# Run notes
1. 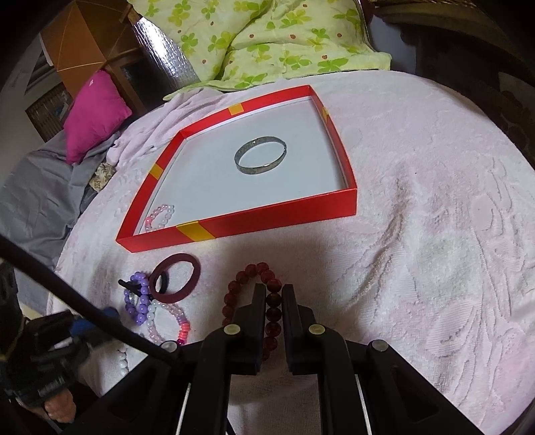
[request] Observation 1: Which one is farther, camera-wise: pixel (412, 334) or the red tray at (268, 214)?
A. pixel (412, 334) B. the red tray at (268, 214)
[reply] B.
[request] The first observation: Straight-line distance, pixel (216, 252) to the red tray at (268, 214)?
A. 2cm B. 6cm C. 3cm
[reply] B.
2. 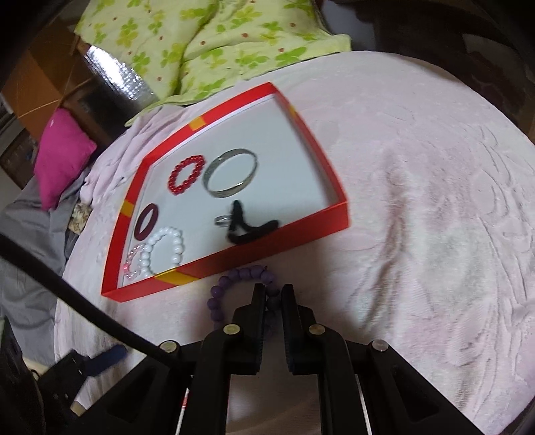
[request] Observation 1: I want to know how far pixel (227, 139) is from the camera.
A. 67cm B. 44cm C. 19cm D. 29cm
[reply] D.
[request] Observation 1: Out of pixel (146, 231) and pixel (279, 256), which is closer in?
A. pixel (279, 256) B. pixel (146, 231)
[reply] A.
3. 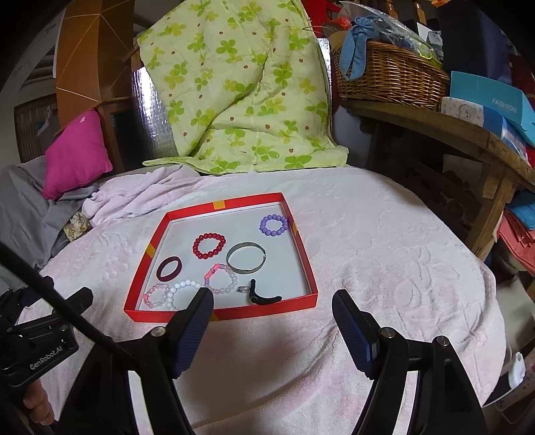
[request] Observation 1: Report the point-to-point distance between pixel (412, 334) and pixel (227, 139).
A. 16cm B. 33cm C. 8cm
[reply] B.
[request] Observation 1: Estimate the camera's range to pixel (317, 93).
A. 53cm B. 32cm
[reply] B.
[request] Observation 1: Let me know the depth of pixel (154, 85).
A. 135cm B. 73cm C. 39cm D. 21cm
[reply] B.
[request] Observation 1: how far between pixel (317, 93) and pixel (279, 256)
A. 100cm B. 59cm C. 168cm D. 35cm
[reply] D.
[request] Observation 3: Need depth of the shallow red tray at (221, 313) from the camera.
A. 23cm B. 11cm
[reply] A.
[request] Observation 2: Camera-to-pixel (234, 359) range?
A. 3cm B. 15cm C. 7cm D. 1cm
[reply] C.
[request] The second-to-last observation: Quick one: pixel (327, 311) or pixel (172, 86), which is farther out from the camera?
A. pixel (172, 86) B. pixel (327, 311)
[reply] A.
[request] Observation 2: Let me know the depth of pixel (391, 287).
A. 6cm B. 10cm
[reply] B.
